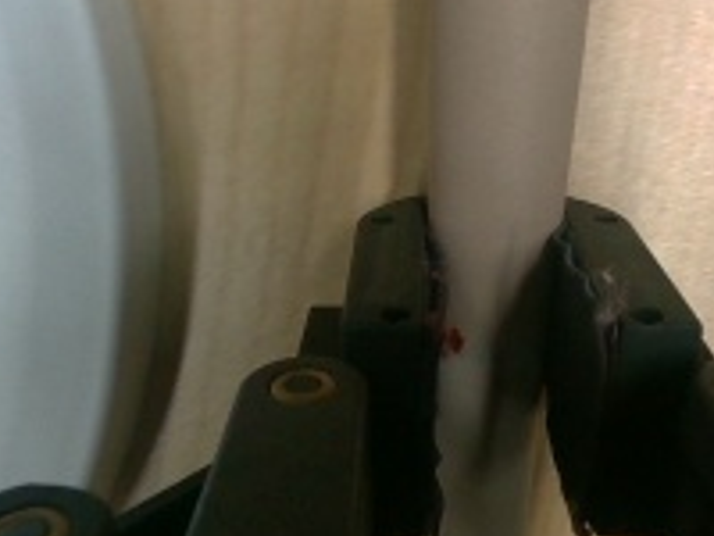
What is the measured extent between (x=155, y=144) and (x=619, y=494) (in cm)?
7.5

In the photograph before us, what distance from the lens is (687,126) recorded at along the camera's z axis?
10.1 cm

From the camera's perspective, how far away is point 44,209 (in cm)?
10.3

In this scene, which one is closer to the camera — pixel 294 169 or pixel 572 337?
pixel 572 337

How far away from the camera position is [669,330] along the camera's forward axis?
7.0cm

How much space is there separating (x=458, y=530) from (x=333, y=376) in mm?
33

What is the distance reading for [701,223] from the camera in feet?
0.340

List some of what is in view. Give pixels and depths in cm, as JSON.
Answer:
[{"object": "pale handle", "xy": [498, 80], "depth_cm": 7.5}]

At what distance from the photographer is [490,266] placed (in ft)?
0.275

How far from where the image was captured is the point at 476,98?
77mm

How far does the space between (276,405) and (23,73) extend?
57 millimetres

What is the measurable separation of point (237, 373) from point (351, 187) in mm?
32

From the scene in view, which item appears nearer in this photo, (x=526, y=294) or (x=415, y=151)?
(x=526, y=294)

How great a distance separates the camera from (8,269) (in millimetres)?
105

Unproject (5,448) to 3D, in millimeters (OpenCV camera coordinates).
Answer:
(-48, 25, 112)

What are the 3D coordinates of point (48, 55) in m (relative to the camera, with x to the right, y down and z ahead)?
(-0.038, -0.026, 0.098)

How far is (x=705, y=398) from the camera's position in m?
0.068
